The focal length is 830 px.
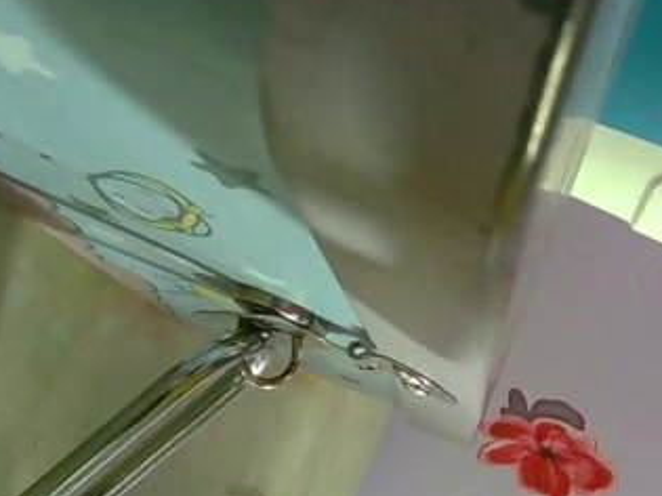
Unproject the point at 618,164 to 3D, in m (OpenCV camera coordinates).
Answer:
(0.116, -0.034, 0.326)

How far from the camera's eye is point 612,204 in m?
0.343

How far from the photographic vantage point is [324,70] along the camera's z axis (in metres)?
0.040

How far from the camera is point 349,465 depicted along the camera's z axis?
0.544 m

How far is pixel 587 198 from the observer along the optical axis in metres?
0.348

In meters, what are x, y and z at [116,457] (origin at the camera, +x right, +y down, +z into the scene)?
(-0.032, 0.032, 0.128)

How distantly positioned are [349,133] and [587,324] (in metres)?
0.733

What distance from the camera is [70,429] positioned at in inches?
6.59

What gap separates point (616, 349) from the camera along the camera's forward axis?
0.720 m

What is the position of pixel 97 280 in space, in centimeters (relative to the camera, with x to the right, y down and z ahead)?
(-4.2, 0.6, 15.7)

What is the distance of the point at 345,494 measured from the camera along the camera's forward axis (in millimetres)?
571

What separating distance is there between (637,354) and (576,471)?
0.403 feet

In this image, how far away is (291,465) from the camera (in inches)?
14.68

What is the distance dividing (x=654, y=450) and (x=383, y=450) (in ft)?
0.776

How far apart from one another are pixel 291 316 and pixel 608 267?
0.694 meters

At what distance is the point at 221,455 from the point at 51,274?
0.140m

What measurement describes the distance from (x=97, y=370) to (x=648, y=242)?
68.6 centimetres

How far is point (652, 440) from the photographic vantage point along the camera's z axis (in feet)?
2.249
